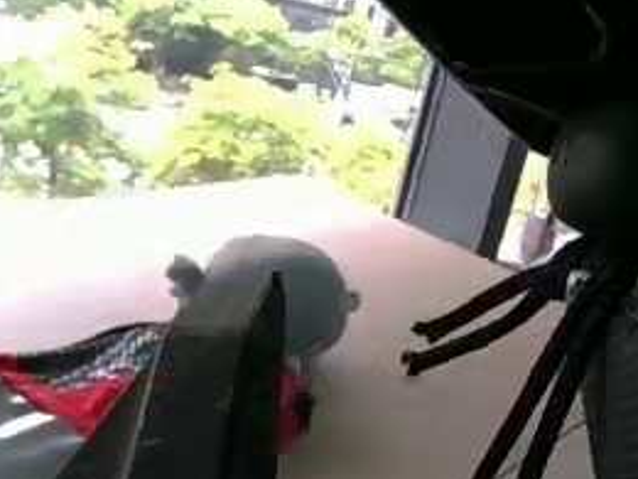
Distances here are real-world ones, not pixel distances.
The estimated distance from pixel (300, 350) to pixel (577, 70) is 0.42 m.
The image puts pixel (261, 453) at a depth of 0.08 m.
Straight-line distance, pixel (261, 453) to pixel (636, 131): 0.05 m.
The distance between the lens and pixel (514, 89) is 0.10 m.
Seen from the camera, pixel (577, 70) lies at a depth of 0.10 m.
